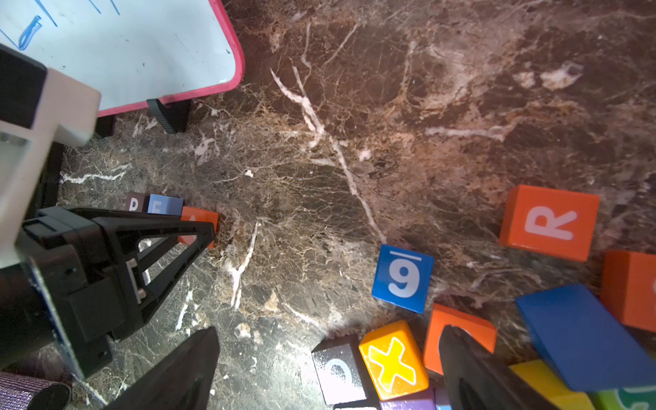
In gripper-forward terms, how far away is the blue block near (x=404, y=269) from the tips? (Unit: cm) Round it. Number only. 4
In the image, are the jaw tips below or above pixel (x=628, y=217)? below
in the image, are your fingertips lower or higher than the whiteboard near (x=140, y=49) lower
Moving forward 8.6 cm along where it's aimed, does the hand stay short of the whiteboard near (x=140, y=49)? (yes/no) yes
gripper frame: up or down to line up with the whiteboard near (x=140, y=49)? up
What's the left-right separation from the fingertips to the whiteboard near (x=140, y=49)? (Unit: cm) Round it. 15 left
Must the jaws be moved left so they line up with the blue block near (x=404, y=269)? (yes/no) no
